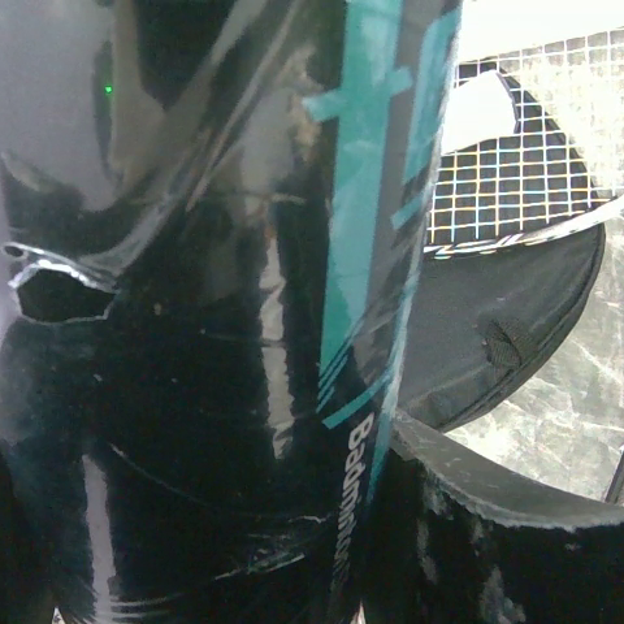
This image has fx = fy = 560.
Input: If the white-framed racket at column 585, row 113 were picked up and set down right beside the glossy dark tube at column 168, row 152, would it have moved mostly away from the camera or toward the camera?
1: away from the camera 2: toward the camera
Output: 2: toward the camera
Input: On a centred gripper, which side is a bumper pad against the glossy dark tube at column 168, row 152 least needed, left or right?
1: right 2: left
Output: 1: right
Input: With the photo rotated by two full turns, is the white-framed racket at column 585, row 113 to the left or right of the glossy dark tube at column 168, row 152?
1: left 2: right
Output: 2: right
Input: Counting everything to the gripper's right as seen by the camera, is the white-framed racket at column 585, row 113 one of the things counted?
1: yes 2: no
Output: 1: yes
